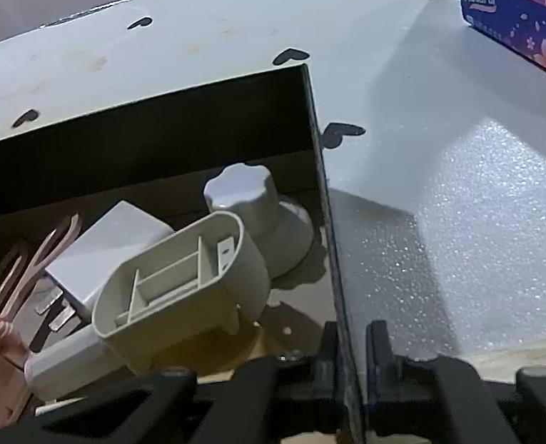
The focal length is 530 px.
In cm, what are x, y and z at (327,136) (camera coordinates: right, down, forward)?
(3.0, -4.8, 29.4)

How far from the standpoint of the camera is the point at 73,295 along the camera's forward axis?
0.671ft

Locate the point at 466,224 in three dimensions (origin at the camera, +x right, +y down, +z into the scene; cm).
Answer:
(8.4, 0.1, 22.2)

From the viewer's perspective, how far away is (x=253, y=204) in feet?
0.689

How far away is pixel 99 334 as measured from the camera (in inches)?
6.65

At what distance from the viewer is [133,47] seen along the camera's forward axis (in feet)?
1.544

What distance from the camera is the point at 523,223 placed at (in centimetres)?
21.4

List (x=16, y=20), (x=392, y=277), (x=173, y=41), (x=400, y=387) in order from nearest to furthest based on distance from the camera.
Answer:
1. (x=400, y=387)
2. (x=392, y=277)
3. (x=173, y=41)
4. (x=16, y=20)

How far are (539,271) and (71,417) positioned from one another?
0.183 m

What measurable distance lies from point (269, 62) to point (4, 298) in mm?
246

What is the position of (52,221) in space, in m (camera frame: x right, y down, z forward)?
(-0.119, 0.001, 0.269)

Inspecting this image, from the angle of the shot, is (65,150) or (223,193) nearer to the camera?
(223,193)

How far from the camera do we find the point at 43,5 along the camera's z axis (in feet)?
3.762

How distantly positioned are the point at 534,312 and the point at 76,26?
0.582m

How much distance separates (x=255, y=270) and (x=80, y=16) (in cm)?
55.8

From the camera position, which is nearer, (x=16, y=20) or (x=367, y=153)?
(x=367, y=153)

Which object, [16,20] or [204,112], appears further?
[16,20]

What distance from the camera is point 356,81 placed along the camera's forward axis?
333 millimetres

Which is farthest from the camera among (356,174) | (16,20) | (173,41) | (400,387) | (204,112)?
(16,20)

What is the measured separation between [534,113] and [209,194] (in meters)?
0.185

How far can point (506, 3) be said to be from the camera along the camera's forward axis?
0.298 m

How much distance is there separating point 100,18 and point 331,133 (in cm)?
40.5

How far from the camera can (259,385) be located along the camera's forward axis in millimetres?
84
